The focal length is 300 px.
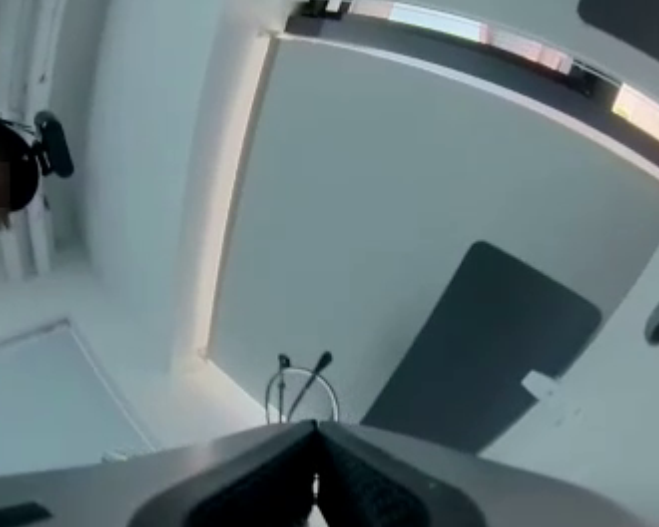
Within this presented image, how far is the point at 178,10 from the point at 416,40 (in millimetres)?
705

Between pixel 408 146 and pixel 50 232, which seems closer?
pixel 408 146

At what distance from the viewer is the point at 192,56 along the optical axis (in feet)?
2.30

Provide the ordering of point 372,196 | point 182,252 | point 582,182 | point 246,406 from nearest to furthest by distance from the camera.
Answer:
point 582,182 → point 372,196 → point 182,252 → point 246,406

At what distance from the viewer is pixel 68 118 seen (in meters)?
1.06

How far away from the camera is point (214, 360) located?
44.22 inches

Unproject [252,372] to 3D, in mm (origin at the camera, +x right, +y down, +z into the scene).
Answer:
(-278, 394, 1031)

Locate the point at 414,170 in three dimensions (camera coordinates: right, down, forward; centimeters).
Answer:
(19.0, -20.9, 64.9)

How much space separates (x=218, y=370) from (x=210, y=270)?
43.8 centimetres

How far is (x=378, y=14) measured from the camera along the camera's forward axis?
712 millimetres

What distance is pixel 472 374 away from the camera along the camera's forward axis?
1.630ft

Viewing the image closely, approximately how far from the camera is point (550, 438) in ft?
1.17

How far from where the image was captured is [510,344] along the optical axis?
0.45 metres

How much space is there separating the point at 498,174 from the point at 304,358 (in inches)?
28.33

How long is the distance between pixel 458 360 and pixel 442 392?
0.08m

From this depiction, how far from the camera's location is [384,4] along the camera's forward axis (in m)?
0.69

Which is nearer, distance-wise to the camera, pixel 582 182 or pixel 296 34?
pixel 582 182

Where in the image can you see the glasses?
(304, 390)
